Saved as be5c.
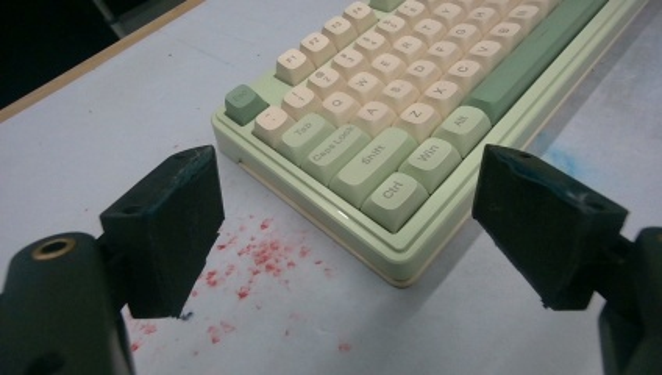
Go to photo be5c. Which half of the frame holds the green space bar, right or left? right
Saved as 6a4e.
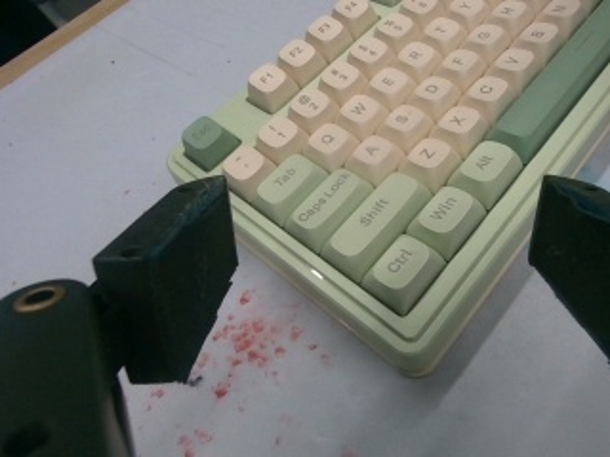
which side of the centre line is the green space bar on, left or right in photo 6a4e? right
